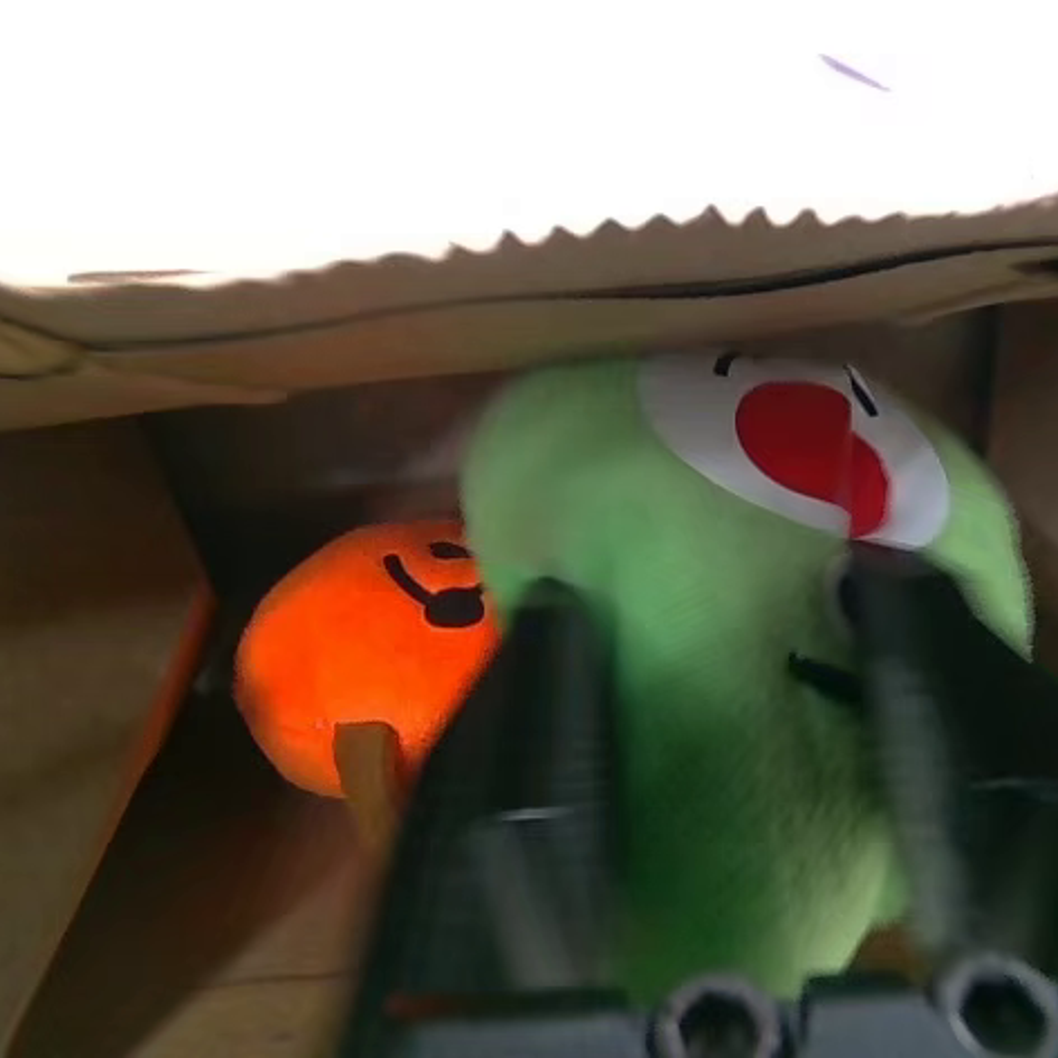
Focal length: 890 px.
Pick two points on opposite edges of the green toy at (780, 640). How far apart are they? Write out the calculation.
Physical size: about 7.7 cm
Edges: (680, 354), (879, 924)
Apparent size = sqrt((879 - 680)^2 + (924 - 354)^2) = 604 px
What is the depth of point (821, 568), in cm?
9.6
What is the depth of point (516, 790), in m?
0.070
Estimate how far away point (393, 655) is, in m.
0.158
